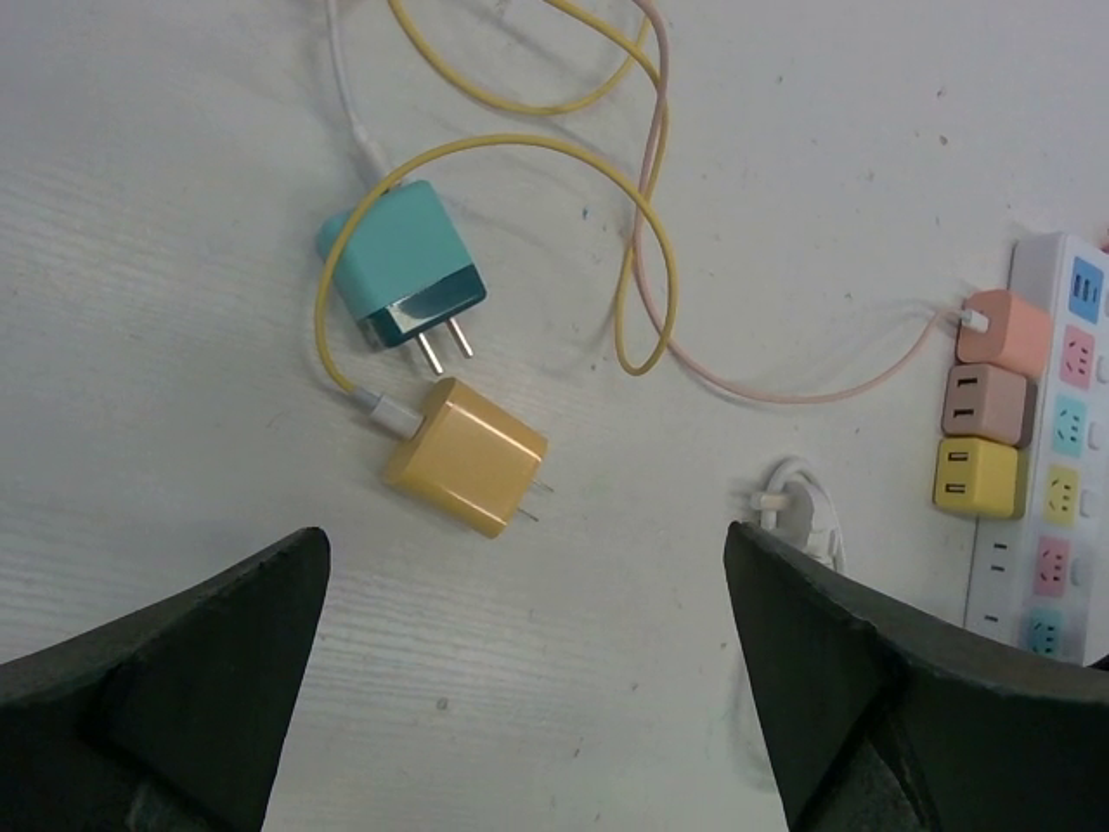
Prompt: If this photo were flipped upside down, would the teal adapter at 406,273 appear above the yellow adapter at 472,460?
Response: no

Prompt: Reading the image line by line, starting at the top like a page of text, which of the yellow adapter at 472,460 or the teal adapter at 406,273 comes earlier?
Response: the teal adapter

